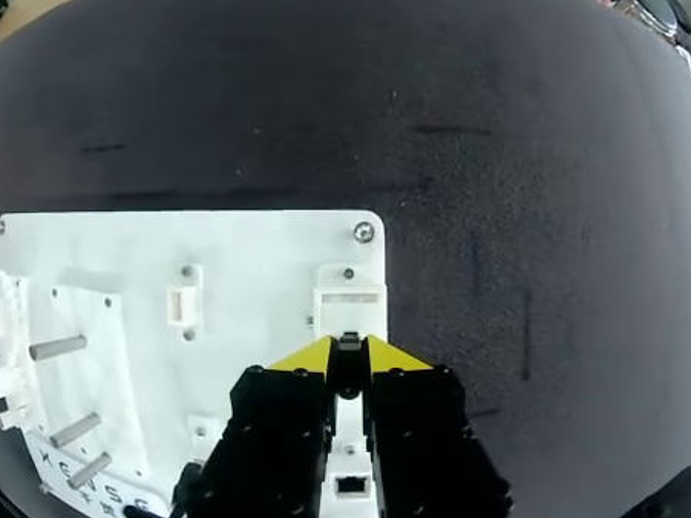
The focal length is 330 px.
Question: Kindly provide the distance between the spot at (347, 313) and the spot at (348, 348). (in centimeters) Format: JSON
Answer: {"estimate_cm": 2.2}

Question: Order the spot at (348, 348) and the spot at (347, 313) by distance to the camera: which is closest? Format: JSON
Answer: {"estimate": "spot at (348, 348)"}

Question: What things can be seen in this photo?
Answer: A black gripper with yellow tips, a white board with sockets, screws and grey rods, and a dark table surface.

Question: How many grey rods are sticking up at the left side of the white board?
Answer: Three grey rods

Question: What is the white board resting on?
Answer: The white board is on a dark, scuffed table surface.

